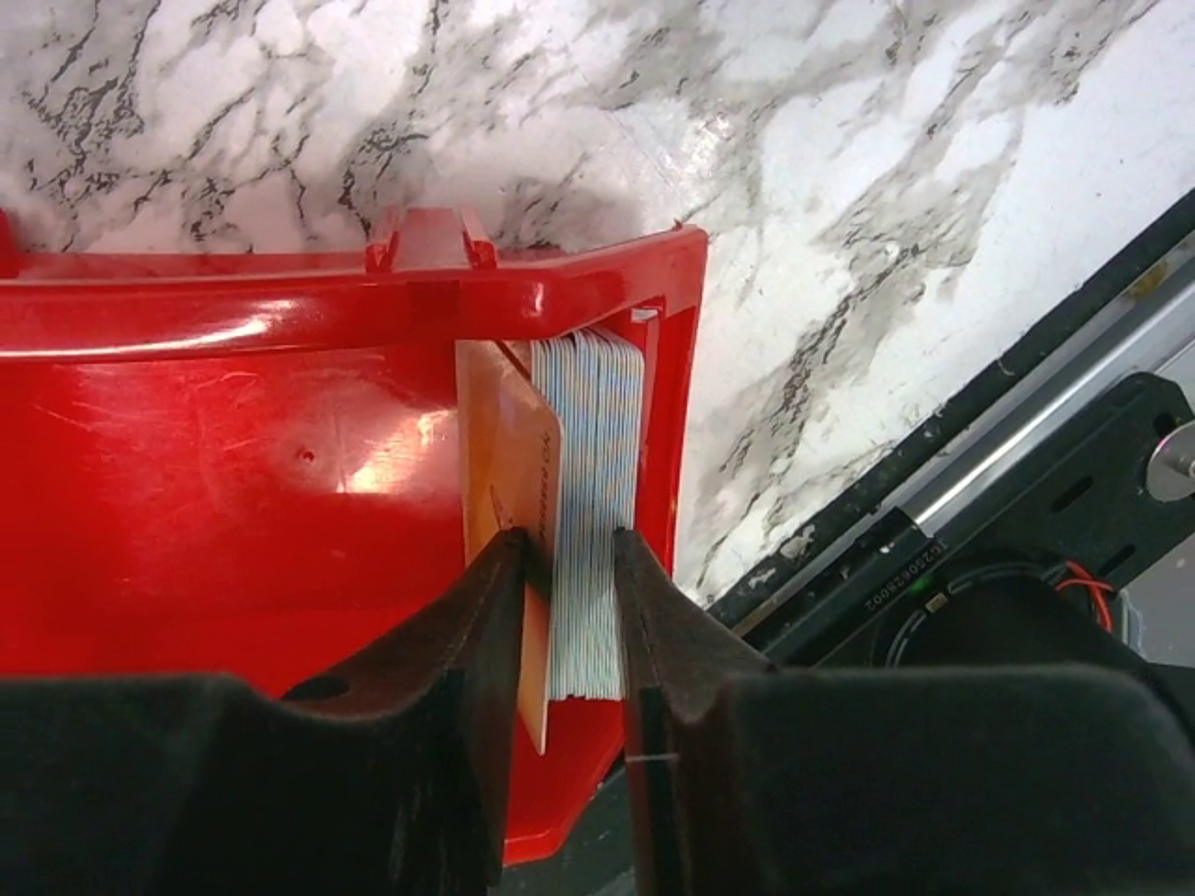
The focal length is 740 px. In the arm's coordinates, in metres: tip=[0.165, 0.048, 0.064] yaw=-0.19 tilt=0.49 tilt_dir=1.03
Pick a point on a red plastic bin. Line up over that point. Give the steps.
Red plastic bin: pixel (230, 447)
Where the gripper would land: (574, 549)
Offset right in the picture ~ -0.077 m
Offset up in the picture ~ 0.010 m
Picture right, in the arm's axes = (cos(yaw), sin(yaw)) = (cos(-0.19), sin(-0.19)) = (0.982, -0.189)
Picture up, in the arm's axes = (-sin(yaw), cos(yaw)) = (0.189, 0.982)
Move = offset right * picture right + offset up * picture up = -0.077 * (0.982, -0.189) + 0.010 * (0.189, 0.982) = (-0.074, 0.024) m
Target = tip + move = (0.165, 0.048) + (-0.074, 0.024) = (0.091, 0.072) m
Length of the move = sqrt((-0.074)**2 + 0.024**2) = 0.078 m
Lined up before the move (within 0.02 m)? 0.078 >= 0.02, so no
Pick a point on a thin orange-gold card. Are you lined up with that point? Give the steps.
Thin orange-gold card: pixel (508, 420)
Where the gripper would land: (574, 549)
Offset right in the picture ~ -0.011 m
Offset up in the picture ~ 0.025 m
Picture right, in the arm's axes = (cos(yaw), sin(yaw)) = (cos(-0.19), sin(-0.19)) = (0.982, -0.189)
Picture up, in the arm's axes = (-sin(yaw), cos(yaw)) = (0.189, 0.982)
Move = offset right * picture right + offset up * picture up = -0.011 * (0.982, -0.189) + 0.025 * (0.189, 0.982) = (-0.006, 0.027) m
Target = tip + move = (0.165, 0.048) + (-0.006, 0.027) = (0.159, 0.075) m
Length of the move = sqrt((-0.006)**2 + 0.027**2) = 0.028 m
Lined up (within 0.02 m)? 0.028 >= 0.02, so no
